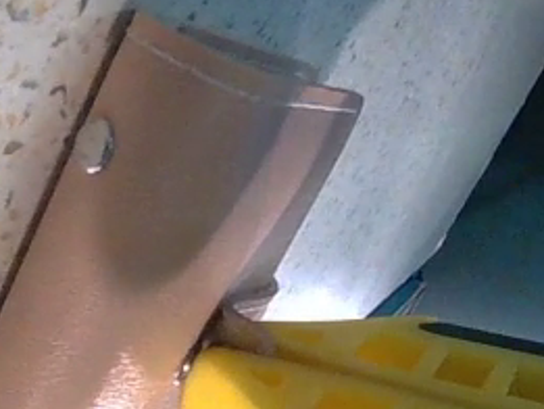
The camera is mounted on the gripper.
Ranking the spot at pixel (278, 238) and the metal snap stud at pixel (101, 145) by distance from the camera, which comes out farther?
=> the spot at pixel (278, 238)
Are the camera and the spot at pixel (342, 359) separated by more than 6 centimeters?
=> yes
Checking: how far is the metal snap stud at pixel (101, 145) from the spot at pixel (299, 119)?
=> 3.2 centimeters
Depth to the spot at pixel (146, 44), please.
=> 9.8 centimeters
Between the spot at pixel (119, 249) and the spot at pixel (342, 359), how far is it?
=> 4.8 centimeters
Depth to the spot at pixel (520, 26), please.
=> 41.0 centimeters
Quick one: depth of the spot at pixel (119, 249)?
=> 10.7 centimeters
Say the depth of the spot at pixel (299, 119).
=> 12.0 centimeters
